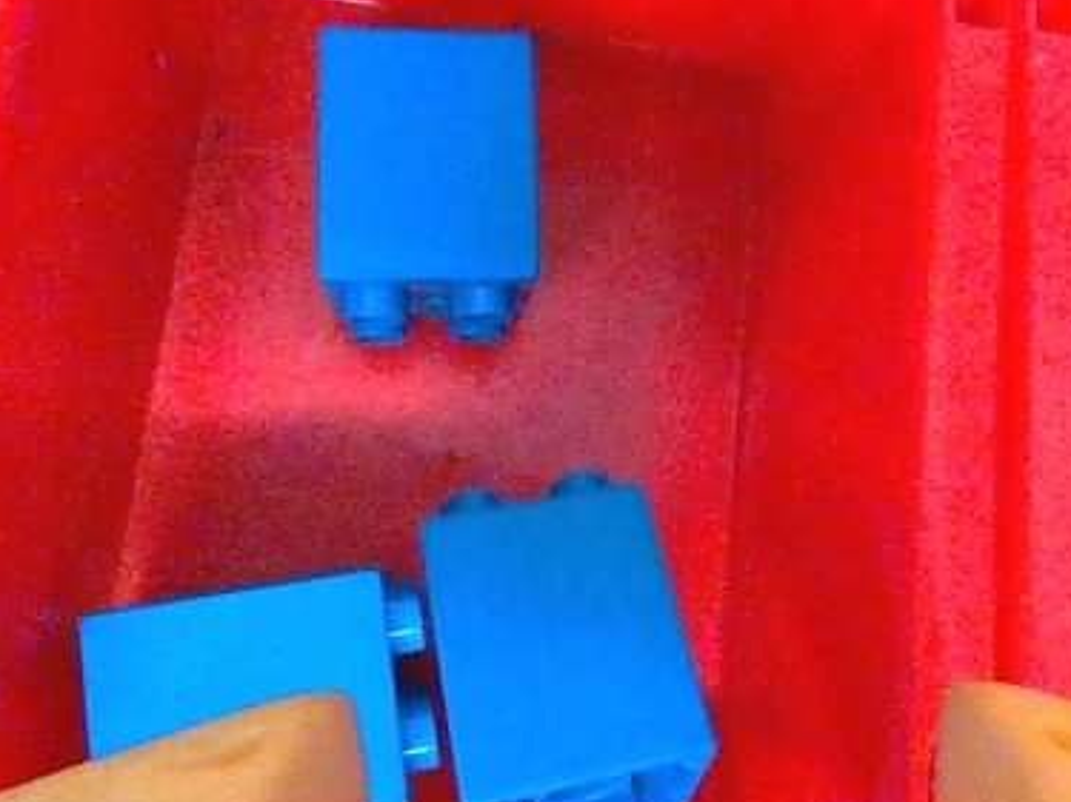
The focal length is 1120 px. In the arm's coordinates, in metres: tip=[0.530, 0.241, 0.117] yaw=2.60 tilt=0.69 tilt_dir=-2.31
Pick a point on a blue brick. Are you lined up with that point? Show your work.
Blue brick: pixel (569, 689)
Going straight down, the gripper lands at: (577, 686)
Gap right in the picture ≈ -0.001 m
Gap up in the picture ≈ 0.000 m
Picture right, in the arm's axes = (cos(yaw), sin(yaw)) = (cos(2.60), sin(2.60)) = (-0.857, 0.516)
Picture up, in the arm's axes = (-sin(yaw), cos(yaw)) = (-0.516, -0.857)
Move = gap right × picture right + gap up × picture up = -0.001 × (-0.857, 0.516) + 0.000 × (-0.516, -0.857) = (0.001, -0.001) m
Target = tip + move = (0.530, 0.241) + (0.001, -0.001) = (0.531, 0.240) m
Length of the move = √(0.001² + (-0.001)²) = 0.001 m
Lined up (within 0.02 m)? 0.001 < 0.02, so yes
